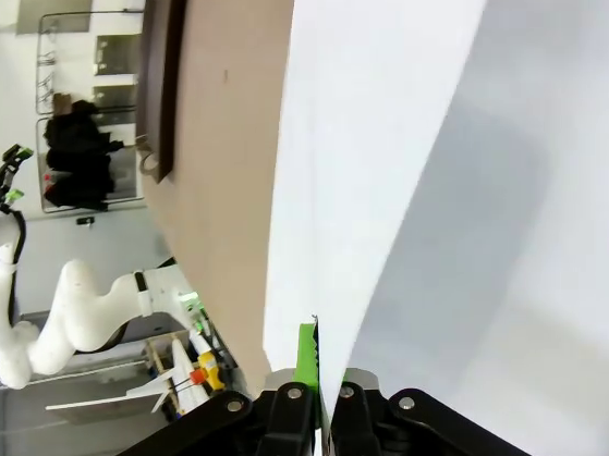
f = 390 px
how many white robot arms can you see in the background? There is one white robot arm in the background.
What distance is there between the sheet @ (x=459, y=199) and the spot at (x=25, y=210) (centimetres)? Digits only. 484.0
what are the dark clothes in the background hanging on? a metal rack
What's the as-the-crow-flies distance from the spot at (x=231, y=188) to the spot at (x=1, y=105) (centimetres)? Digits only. 429.3
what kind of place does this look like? It looks like an indoor lab or workshop with robot arms.
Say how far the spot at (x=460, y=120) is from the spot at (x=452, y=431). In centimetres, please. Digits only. 14.6
